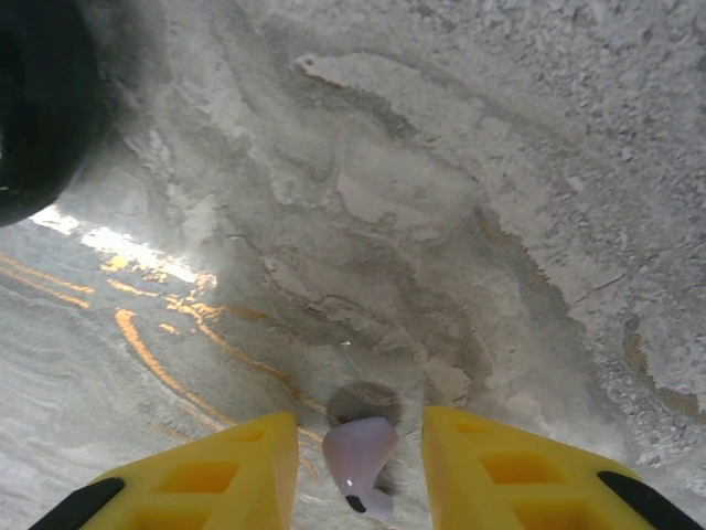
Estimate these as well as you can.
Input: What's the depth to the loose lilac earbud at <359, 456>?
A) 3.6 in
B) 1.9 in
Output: A
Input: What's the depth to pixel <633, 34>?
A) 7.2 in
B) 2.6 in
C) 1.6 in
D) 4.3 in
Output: B
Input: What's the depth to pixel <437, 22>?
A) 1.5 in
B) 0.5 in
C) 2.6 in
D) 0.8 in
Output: C
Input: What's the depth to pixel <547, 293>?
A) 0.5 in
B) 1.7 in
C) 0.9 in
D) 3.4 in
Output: D
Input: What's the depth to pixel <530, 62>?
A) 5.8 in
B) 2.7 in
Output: B
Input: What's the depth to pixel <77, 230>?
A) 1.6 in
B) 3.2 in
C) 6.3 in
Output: B
